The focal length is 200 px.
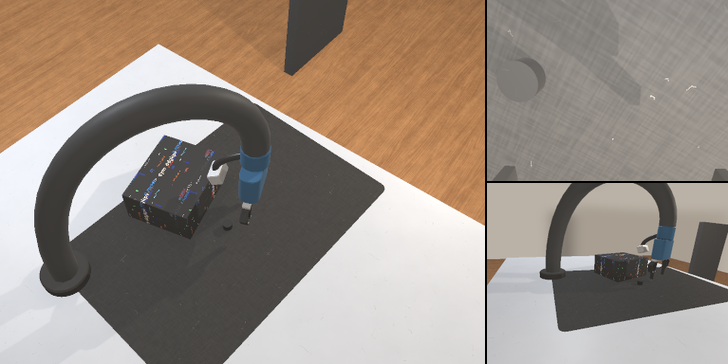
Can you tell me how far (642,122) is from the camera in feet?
0.371

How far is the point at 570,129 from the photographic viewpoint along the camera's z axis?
114mm

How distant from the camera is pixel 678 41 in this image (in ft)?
0.337

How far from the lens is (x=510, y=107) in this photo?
11.0 cm

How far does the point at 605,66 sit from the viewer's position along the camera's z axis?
0.345 ft

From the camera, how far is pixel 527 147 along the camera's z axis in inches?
4.59
